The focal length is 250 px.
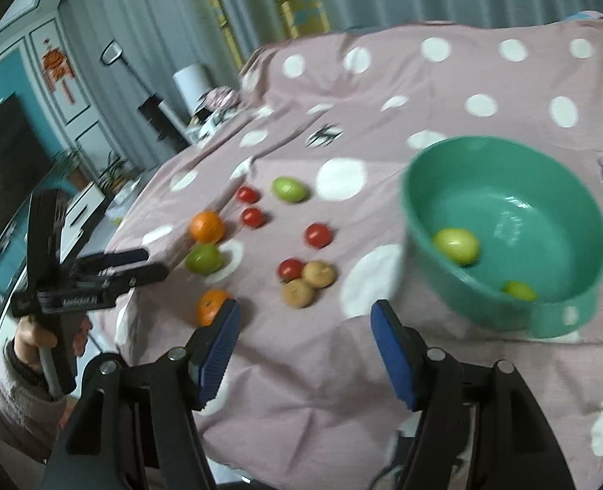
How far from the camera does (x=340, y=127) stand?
0.474m

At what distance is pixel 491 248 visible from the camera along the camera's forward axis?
0.208 m

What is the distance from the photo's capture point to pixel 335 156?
0.393m

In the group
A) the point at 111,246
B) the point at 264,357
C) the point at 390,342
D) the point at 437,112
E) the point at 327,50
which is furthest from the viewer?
the point at 327,50

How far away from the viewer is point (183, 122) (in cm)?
141.8

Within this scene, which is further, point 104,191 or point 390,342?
point 104,191

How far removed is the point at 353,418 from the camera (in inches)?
5.90

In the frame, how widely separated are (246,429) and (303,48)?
79.3cm

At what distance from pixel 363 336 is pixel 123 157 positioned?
275.2 centimetres

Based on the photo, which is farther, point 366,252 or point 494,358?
point 366,252

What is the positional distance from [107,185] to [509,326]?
265.5cm

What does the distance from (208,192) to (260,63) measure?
468 millimetres

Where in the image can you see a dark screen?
(6, 163)

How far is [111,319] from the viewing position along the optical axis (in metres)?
0.309

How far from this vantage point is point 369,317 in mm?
174

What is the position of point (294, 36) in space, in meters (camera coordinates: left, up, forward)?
(0.038, 0.874, 0.800)

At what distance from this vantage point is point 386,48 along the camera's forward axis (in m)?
0.449

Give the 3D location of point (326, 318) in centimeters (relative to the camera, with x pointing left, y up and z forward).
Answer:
(-2.2, -6.5, 21.7)

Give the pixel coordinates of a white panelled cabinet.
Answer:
(60, 78)
